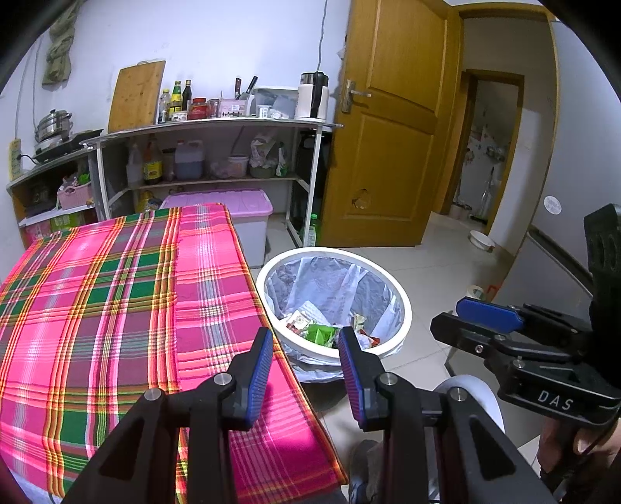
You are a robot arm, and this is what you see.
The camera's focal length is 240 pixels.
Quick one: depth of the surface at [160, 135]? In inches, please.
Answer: 37.3
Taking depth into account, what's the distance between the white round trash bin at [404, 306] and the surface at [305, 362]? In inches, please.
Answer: 7.3
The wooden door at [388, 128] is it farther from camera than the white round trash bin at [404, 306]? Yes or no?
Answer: Yes
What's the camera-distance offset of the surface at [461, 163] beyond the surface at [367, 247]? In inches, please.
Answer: 28.9
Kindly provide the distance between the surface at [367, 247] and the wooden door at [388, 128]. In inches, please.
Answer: 30.2
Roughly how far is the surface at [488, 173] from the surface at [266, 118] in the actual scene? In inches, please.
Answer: 136.2
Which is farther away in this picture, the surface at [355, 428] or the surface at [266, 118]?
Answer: surface at [266, 118]
